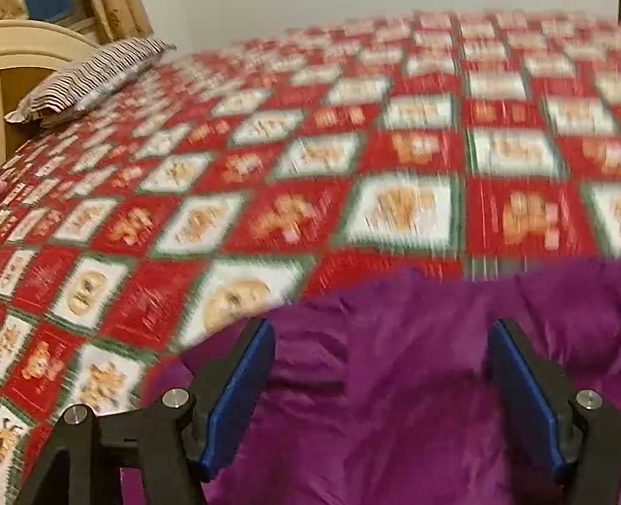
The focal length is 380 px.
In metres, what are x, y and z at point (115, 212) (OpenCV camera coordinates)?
(-0.246, -0.044, 0.423)

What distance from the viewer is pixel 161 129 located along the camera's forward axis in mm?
595

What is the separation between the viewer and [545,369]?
0.079 meters

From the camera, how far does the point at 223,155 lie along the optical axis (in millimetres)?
449

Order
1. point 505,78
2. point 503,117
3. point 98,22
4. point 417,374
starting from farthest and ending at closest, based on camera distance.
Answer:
1. point 98,22
2. point 505,78
3. point 503,117
4. point 417,374

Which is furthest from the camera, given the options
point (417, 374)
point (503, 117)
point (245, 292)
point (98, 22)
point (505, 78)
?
point (98, 22)

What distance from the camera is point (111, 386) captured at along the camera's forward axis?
244mm

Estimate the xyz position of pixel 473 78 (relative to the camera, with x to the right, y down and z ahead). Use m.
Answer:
(0.226, -0.248, 0.455)

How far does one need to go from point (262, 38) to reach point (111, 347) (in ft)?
3.407

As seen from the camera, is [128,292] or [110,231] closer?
[128,292]

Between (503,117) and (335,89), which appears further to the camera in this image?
(335,89)

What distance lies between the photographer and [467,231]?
0.824 feet

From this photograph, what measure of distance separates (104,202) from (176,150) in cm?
12.9

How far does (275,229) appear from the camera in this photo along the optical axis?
310mm

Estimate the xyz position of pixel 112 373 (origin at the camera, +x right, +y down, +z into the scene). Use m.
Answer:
(-0.156, 0.093, 0.252)

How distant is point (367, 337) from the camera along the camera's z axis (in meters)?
0.185

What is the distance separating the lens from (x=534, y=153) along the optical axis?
0.982 feet

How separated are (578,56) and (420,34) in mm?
360

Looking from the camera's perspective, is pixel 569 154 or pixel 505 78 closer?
pixel 569 154

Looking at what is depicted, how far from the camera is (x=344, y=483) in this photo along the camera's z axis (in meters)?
0.139

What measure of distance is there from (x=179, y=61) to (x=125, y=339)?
1.127 m

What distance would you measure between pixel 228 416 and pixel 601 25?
1088 mm

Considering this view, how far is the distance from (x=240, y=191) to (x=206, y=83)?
512 millimetres
